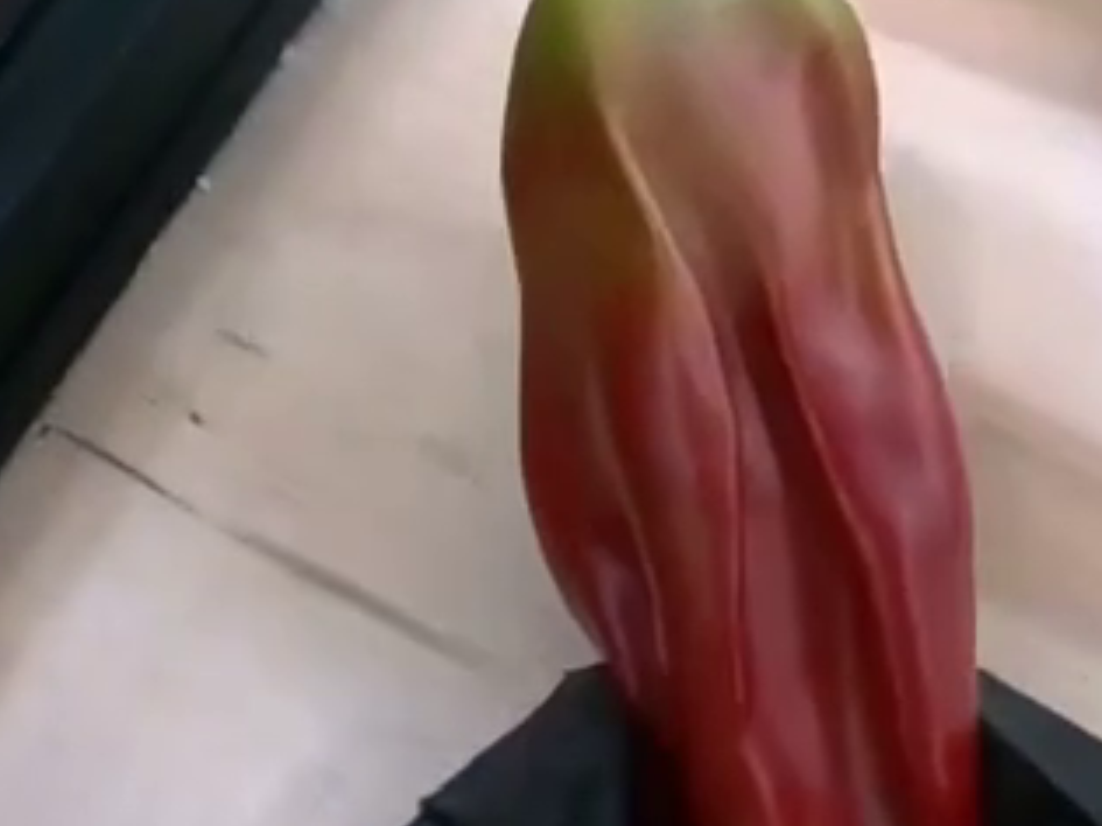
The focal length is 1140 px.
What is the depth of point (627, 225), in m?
0.092
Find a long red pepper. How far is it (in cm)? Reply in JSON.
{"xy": [750, 491], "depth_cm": 9.1}
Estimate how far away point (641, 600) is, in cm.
9.2
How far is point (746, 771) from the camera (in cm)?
8.7
